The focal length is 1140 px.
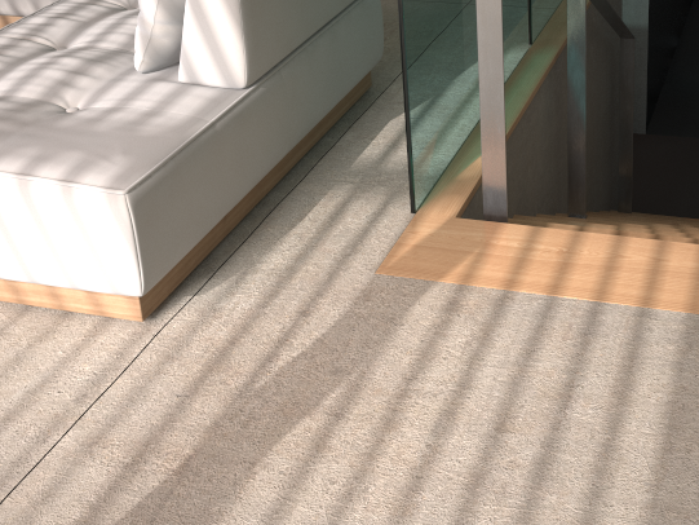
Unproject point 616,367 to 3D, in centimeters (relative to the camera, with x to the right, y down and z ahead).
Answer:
(58, 23, 249)

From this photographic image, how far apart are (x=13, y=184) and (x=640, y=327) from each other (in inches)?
57.4

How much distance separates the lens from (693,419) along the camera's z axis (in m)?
2.32

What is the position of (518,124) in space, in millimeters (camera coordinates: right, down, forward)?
(557, -448, 3727)

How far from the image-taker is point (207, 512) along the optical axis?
7.37 feet

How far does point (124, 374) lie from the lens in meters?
2.65

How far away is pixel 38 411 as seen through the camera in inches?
101

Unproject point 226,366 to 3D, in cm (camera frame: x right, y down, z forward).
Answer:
(-27, 22, 264)

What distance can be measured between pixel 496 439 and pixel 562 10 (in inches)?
106

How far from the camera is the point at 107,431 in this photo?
2.48 m

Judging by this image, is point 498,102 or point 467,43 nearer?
point 498,102

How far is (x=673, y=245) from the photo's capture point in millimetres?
2904

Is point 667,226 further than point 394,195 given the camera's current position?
Yes

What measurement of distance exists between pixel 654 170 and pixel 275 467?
471 cm

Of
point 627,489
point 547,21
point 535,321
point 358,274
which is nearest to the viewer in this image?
point 627,489

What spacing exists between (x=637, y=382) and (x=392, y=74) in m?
1.95

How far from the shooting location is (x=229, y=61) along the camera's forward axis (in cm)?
302

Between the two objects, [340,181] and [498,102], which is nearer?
[498,102]

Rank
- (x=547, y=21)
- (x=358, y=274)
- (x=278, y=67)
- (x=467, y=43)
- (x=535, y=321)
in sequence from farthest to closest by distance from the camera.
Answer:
(x=547, y=21)
(x=467, y=43)
(x=278, y=67)
(x=358, y=274)
(x=535, y=321)

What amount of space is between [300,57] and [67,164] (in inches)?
34.2

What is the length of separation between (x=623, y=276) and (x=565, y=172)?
5.99 ft

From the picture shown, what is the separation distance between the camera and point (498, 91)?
3000 mm

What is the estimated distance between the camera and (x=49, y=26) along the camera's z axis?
3.54 m
